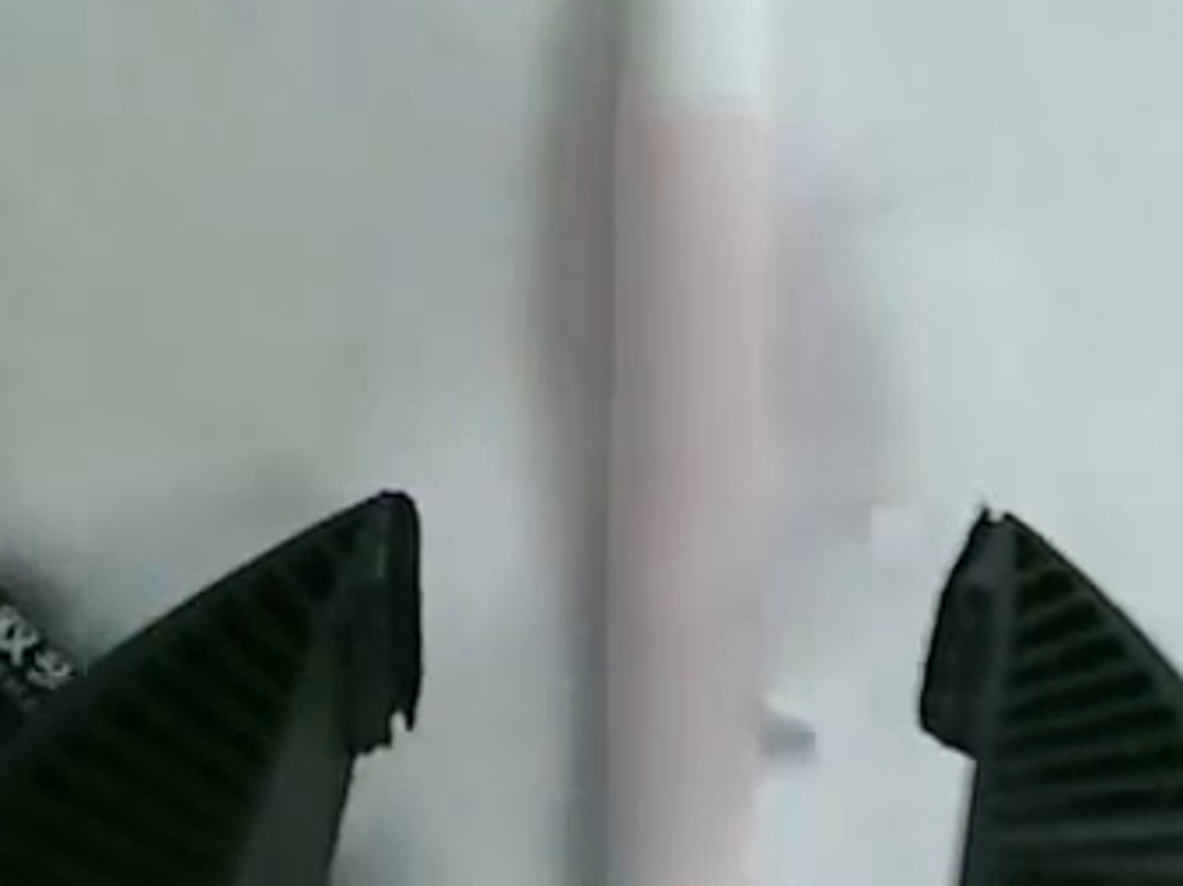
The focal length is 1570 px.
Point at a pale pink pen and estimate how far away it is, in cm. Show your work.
Position in the image: (694, 460)
Opposite edges: (612, 506), (769, 509)
Apparent size = √((769 − 612)² + (509 − 506)²) = 157 px
True size ≈ 1.4 cm
Distance from the camera = focal length × true size / apparent size = 1570 × 1.4 / 157 = 14.0 cm
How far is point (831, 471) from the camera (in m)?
0.14
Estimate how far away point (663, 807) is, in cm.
13.7
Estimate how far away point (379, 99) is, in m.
0.13
